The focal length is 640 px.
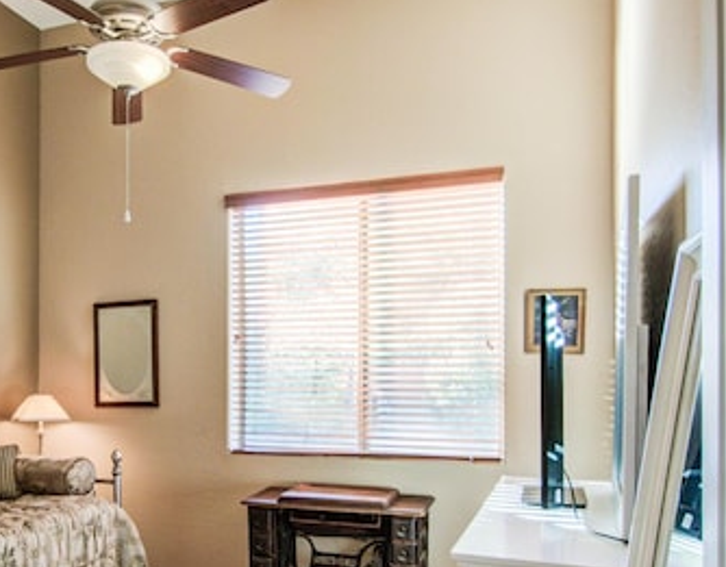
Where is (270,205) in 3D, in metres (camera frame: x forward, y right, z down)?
(3.96, -0.56, -0.45)

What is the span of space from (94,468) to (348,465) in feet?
5.23

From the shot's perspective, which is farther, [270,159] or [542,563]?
[270,159]

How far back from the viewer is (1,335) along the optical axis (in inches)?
167

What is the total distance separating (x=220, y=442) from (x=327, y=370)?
833 millimetres

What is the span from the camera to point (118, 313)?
425 centimetres

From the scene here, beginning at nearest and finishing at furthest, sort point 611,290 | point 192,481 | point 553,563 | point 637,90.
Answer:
point 553,563 < point 637,90 < point 611,290 < point 192,481

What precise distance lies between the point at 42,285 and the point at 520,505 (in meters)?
3.76

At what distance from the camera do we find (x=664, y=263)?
169 centimetres

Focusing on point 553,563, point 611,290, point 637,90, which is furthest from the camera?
point 611,290

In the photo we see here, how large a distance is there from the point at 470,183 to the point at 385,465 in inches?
64.8

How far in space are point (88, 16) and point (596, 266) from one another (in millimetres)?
2541

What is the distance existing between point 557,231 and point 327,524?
196cm

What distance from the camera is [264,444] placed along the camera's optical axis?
12.6 feet

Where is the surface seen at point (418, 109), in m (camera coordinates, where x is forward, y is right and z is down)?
(3.73, 0.32, -0.96)

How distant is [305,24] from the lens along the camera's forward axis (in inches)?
158

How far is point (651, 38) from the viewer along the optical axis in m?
2.09

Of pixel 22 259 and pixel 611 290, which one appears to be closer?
pixel 611 290

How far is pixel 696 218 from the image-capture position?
1.37 m

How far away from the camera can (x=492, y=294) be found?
349 centimetres

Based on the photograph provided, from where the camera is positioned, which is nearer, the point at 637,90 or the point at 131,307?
the point at 637,90

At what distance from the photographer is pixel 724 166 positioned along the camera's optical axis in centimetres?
82

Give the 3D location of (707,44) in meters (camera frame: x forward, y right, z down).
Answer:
(0.95, 0.49, -0.33)
